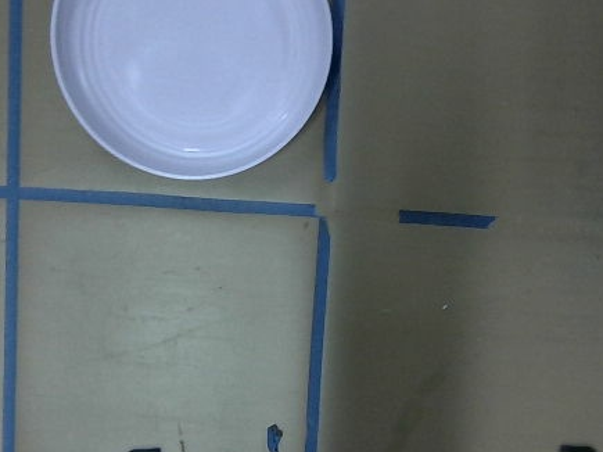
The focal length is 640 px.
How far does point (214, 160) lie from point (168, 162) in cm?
3.3

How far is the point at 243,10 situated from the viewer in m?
0.473

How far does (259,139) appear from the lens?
0.477 m

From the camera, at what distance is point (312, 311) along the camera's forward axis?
50.1cm

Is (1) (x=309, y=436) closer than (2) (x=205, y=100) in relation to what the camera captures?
No

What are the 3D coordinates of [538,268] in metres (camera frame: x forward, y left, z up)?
(0.493, -0.184, -0.033)

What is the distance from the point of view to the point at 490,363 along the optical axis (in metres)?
0.503

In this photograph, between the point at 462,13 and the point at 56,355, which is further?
the point at 56,355

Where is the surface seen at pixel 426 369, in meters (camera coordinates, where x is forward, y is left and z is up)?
(0.504, -0.098, -0.113)

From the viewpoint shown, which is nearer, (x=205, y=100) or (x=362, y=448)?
(x=205, y=100)

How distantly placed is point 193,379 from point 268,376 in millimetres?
59

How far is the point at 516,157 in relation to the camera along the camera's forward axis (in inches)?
19.07

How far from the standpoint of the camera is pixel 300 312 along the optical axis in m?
0.501

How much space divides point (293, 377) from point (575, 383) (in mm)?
223

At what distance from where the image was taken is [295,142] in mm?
486

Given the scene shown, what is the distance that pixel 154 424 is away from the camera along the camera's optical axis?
1.687 feet

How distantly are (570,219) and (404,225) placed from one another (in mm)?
128

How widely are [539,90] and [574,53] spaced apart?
1.47 inches

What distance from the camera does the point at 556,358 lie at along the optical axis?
1.643ft

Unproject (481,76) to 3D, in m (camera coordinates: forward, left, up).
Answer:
(0.479, -0.136, 0.112)

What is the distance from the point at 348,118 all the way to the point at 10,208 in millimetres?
268
